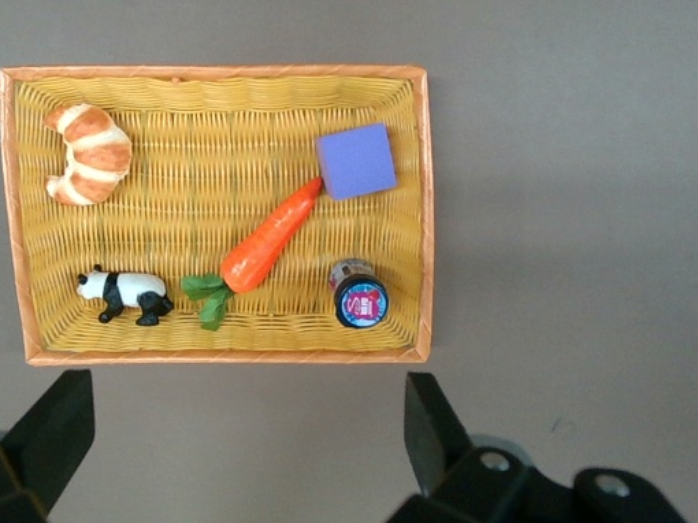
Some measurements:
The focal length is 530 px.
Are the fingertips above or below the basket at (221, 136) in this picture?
Below
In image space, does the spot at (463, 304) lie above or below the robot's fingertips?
Above
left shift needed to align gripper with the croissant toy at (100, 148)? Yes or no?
Yes
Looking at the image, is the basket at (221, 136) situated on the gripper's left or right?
left
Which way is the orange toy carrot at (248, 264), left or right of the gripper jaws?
left
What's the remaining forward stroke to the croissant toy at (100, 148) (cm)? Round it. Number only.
34
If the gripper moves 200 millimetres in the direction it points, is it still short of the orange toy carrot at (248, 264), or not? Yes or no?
Yes
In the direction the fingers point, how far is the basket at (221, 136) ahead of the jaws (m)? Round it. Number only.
0.39
